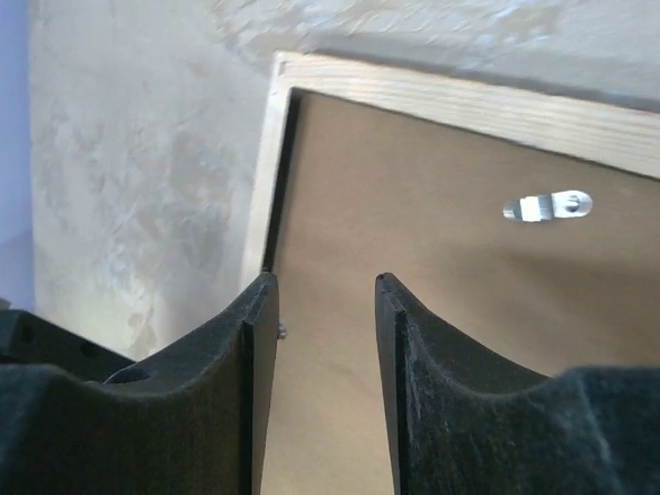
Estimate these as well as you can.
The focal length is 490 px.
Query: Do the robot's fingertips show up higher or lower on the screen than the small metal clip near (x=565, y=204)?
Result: lower
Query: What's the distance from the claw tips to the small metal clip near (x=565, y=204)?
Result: 76 mm
